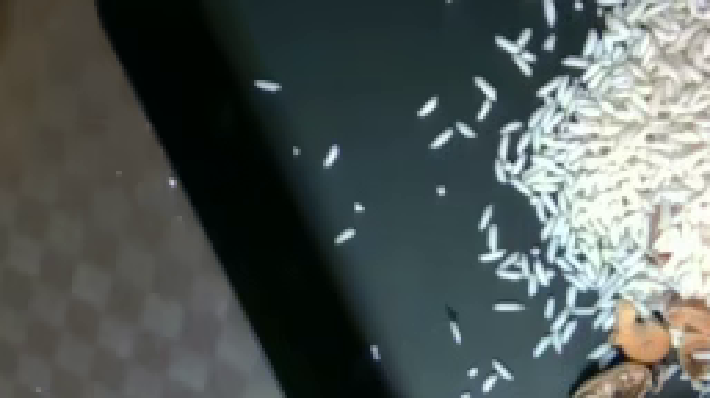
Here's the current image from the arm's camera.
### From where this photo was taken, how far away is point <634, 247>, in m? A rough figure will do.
0.23 m from the camera.

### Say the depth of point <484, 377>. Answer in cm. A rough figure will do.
About 24 cm from the camera.

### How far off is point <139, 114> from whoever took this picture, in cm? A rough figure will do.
Estimated at 25 cm.

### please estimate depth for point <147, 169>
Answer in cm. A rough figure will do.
Maybe 25 cm.

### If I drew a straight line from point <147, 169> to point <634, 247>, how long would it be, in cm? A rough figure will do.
My estimate is 13 cm.

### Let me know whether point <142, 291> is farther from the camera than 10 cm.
Yes

